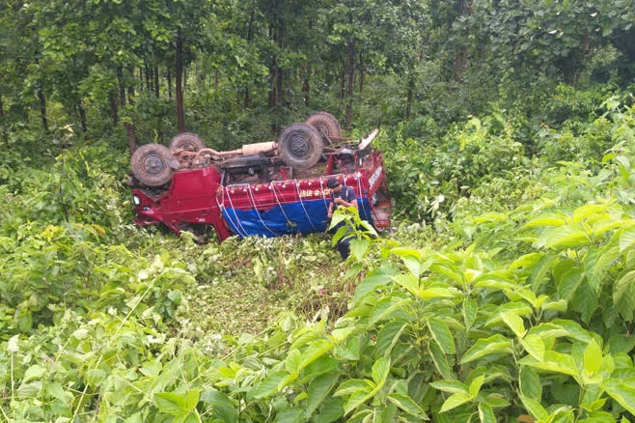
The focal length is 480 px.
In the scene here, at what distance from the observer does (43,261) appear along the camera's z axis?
15.0 ft

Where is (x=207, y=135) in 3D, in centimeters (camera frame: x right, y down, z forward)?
(-250, -172, 1099)

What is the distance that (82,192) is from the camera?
6846mm

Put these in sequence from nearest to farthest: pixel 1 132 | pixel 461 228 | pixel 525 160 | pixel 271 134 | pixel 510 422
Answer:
1. pixel 510 422
2. pixel 461 228
3. pixel 525 160
4. pixel 1 132
5. pixel 271 134

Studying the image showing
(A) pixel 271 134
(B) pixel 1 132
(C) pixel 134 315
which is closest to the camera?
(C) pixel 134 315

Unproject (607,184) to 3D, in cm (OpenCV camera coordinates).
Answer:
(213, -20, 351)

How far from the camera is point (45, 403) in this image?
2491mm

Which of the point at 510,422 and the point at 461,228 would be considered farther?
the point at 461,228

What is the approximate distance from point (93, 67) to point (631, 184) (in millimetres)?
8186

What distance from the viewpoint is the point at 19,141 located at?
9529 millimetres

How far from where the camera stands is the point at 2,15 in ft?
32.2

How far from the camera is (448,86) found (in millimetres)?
13977

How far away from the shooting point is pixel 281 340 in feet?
7.90

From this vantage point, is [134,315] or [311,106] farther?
[311,106]

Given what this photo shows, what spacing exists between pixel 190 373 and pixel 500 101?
964cm

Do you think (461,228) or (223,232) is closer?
(461,228)

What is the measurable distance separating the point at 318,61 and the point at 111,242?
6.66 metres

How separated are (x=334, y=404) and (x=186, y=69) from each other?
17.7 meters

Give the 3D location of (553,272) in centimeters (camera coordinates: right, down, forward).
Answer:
(89, 23, 180)

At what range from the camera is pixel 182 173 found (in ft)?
25.4

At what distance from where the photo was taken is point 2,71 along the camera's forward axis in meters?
10.2

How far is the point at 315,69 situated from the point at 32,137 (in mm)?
7408

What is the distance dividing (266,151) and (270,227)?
4.20 feet
